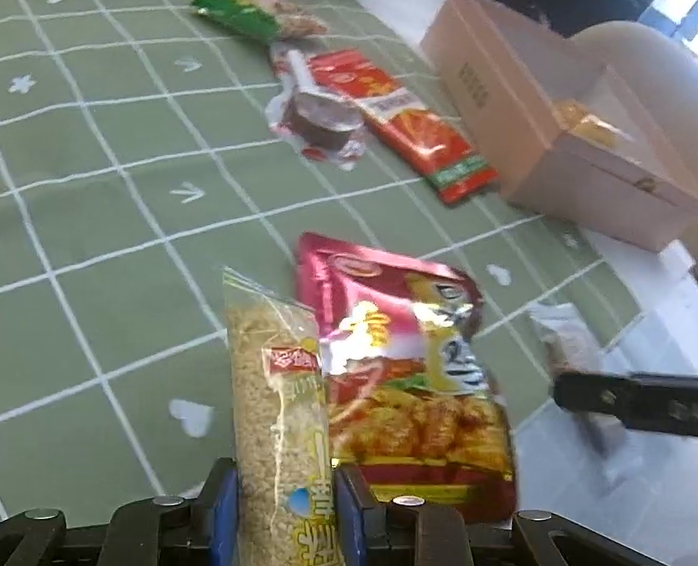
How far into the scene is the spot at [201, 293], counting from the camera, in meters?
0.223 m
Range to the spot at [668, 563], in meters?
0.255 m
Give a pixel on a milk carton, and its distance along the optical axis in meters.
No milk carton in view
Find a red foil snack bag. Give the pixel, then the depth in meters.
[402, 368], 0.228 m
